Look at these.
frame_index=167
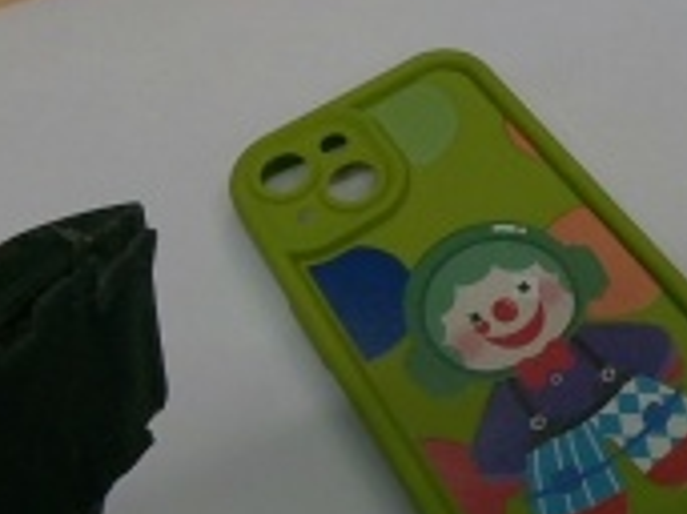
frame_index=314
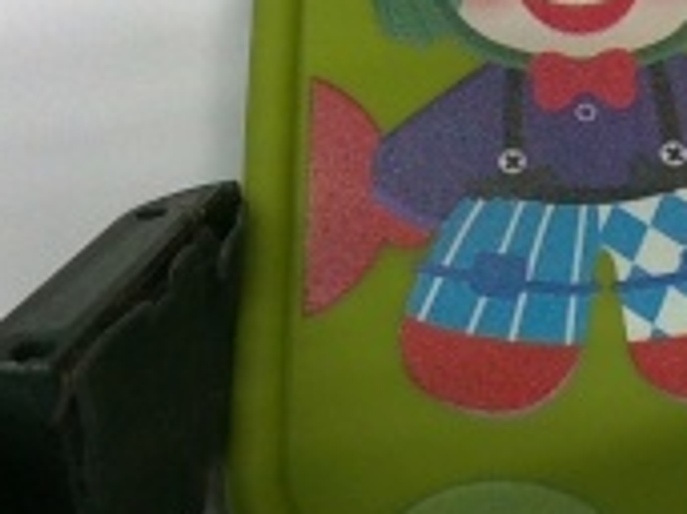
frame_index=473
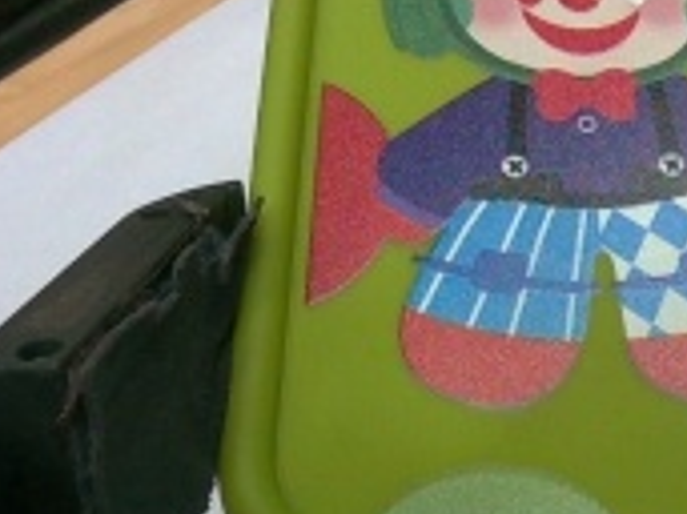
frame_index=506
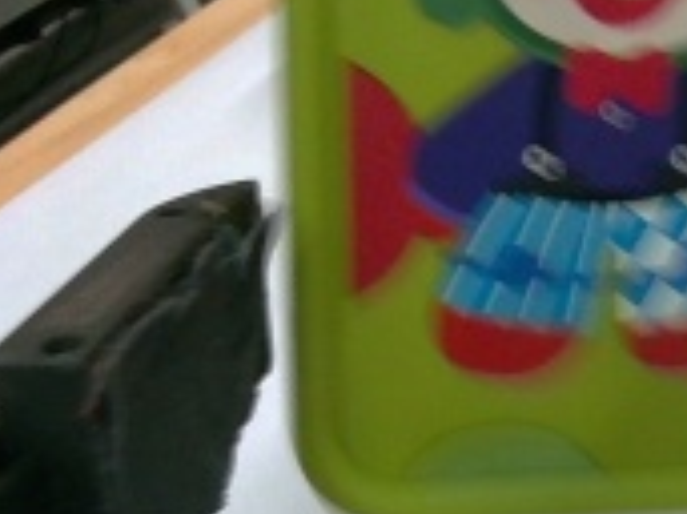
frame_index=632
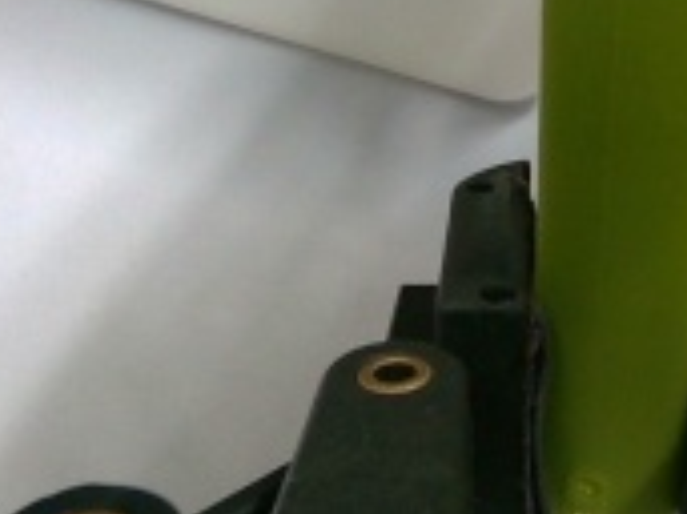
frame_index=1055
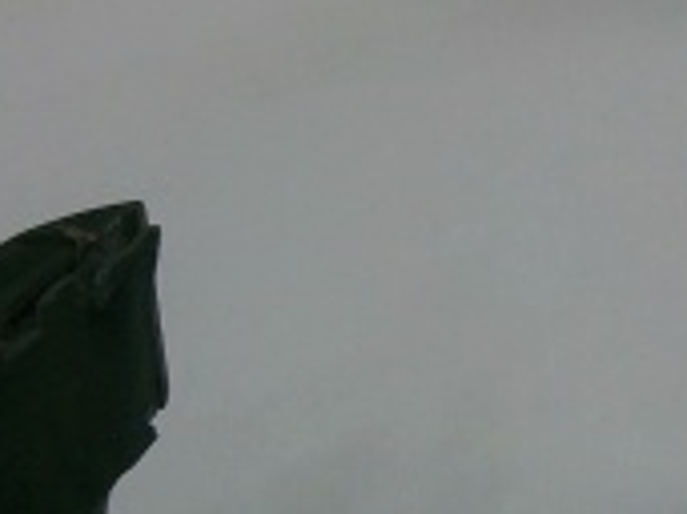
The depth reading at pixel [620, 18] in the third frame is 10 centimetres.
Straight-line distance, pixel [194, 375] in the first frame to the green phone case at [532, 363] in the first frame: 8 centimetres.
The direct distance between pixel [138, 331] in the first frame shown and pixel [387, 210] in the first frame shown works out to 13 centimetres.
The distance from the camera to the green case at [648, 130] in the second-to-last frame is 7 centimetres.
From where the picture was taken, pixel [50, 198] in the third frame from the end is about 42 centimetres away.
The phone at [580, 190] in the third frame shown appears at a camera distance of 9 centimetres.
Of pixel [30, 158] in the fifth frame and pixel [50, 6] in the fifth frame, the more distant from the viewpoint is pixel [50, 6] in the fifth frame.
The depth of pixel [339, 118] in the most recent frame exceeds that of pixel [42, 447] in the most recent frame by 21 centimetres.
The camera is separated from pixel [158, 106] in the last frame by 31 centimetres.
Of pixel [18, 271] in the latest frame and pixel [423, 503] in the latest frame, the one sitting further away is pixel [423, 503] in the latest frame.
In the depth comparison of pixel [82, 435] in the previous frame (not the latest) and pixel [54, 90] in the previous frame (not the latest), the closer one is pixel [82, 435] in the previous frame (not the latest).
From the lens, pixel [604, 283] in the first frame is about 19 centimetres away.
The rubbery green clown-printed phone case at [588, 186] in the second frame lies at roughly 9 centimetres from the camera.
